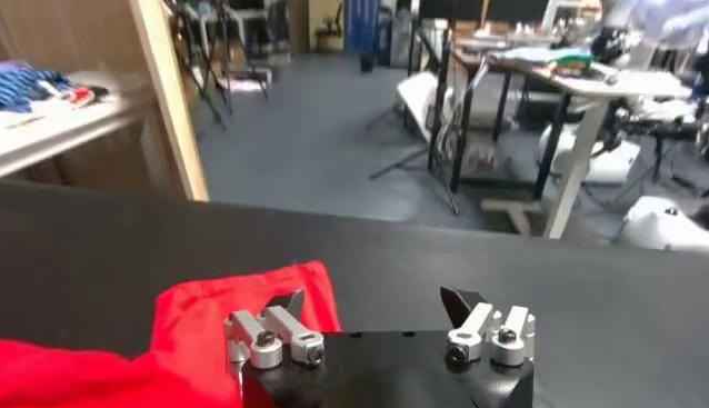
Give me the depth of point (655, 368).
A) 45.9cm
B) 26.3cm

B)

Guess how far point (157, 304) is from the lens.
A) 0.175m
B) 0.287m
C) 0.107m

B)

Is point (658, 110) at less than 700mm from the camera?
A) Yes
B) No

B)

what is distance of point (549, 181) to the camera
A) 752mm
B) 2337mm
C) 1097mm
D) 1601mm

B)

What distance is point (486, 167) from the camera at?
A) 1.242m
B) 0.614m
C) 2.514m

C)

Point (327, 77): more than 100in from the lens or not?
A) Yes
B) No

A)

